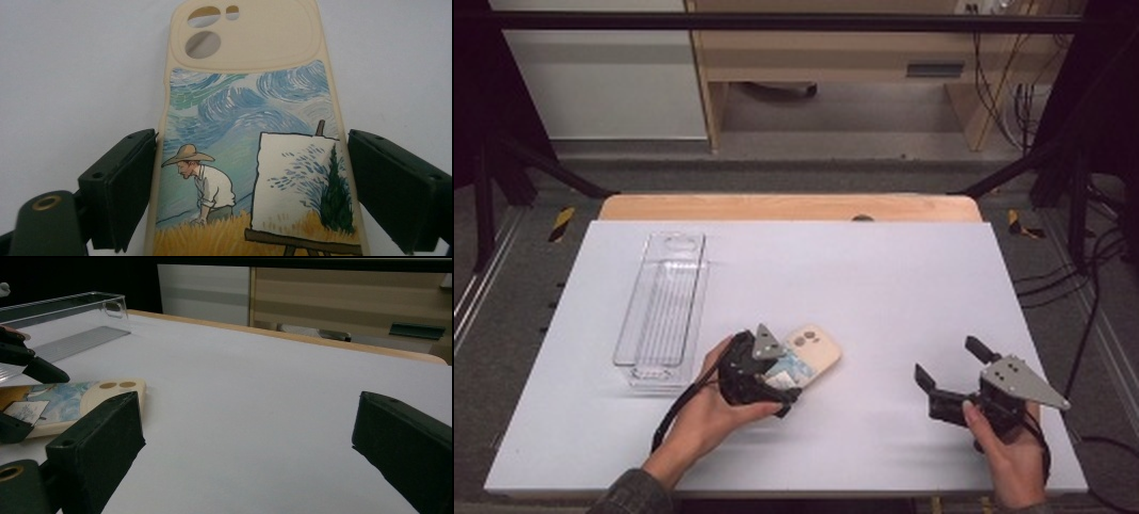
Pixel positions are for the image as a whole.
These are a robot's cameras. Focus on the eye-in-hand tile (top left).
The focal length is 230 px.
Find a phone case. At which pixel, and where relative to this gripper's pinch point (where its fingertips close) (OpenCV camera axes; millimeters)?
(251, 138), offset (-1, -2, -27)

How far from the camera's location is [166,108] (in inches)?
3.73

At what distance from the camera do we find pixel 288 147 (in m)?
0.084

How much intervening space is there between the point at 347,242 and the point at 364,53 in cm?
11.3

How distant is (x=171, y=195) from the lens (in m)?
0.079

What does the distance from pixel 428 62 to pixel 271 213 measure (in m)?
0.133

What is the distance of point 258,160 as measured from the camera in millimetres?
82

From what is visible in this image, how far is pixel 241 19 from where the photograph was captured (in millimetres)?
111

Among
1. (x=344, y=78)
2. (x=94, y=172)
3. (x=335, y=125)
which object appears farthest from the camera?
(x=344, y=78)

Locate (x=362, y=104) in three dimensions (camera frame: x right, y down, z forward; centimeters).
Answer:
(7.4, -1.2, 12.3)

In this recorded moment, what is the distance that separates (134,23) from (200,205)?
0.432 feet

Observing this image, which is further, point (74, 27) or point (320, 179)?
point (74, 27)

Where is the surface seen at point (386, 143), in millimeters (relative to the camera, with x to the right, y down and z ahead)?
(53, 5, 75)

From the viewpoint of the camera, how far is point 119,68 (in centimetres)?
13.9

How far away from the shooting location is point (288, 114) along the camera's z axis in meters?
0.089

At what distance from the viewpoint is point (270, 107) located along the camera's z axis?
9.1 centimetres

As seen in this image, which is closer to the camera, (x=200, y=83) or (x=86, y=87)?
(x=200, y=83)

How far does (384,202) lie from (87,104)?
145mm
